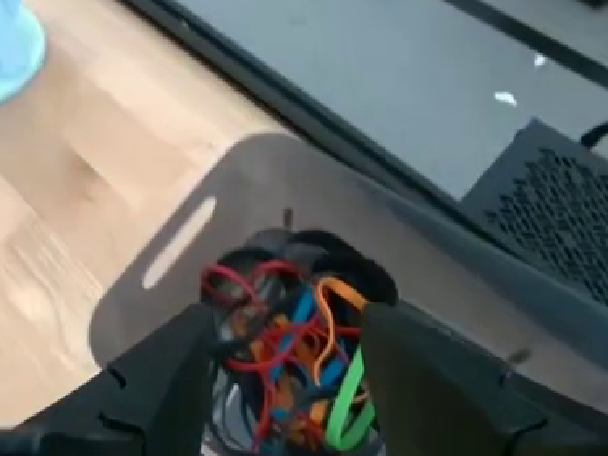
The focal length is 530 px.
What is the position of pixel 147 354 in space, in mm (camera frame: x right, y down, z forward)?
(-24, 19, 77)

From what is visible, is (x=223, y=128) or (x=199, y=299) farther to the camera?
(x=223, y=128)

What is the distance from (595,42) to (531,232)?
117.8cm

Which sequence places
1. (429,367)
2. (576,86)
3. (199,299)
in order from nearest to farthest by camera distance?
(429,367) < (199,299) < (576,86)

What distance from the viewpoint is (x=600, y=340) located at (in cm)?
23.3

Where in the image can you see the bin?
[523,343]

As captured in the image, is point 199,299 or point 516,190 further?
point 516,190

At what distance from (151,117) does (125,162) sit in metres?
0.040

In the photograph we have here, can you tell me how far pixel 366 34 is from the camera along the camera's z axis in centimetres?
155.1

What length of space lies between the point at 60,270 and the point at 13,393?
7.5 centimetres

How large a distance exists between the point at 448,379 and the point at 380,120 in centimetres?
138.9

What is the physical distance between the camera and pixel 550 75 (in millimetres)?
1500

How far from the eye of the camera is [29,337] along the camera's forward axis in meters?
0.285

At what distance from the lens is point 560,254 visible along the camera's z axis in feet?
2.071

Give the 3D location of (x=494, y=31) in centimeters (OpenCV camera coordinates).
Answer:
(53.1, -55.9, 156.9)

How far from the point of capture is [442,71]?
1496mm

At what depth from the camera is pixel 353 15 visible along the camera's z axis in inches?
62.46

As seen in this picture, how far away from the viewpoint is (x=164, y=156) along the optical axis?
1.127 ft
